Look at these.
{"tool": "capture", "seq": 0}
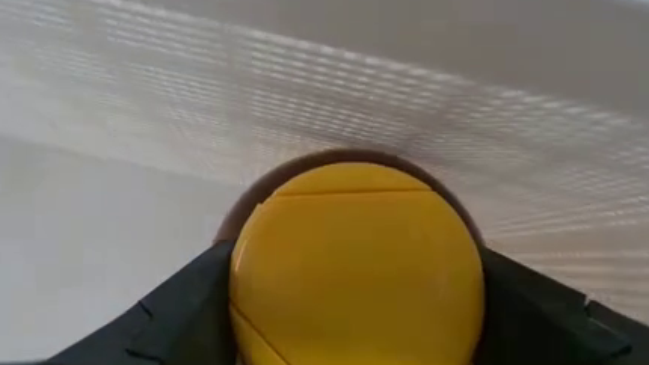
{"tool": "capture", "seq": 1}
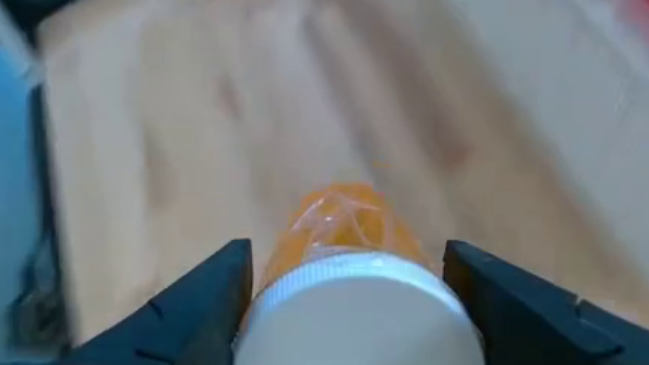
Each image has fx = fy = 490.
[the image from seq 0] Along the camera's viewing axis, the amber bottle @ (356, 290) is 0.087 m out.
